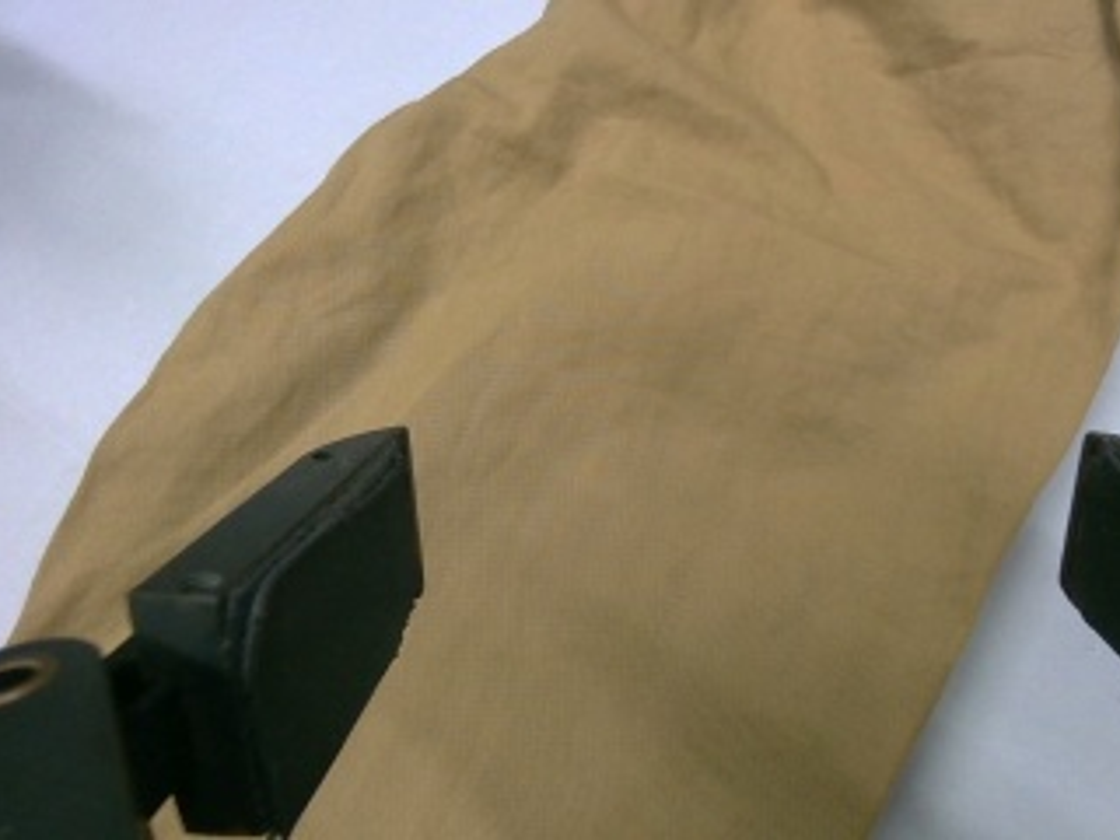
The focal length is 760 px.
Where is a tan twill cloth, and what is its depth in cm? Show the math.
Position in the image: (712, 271)
Edges: (117, 420), (1076, 420)
Apparent span = 1076 - 117 = 959 px
Actual span ~ 21.1 cm
Depth = focal length * actual span / apparent span = 760 * 21.1 / 959 = 16.7 cm
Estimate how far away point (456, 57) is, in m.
0.233
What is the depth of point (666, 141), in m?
0.195
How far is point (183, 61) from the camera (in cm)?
24.0
